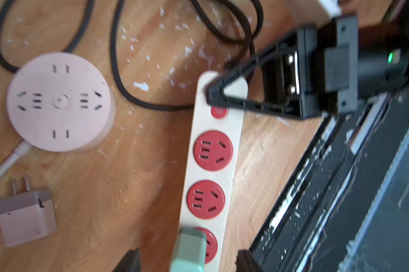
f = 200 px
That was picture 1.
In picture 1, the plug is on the left.
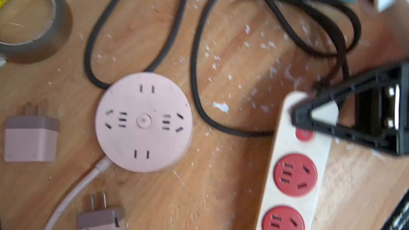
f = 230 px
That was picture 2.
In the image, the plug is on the left.
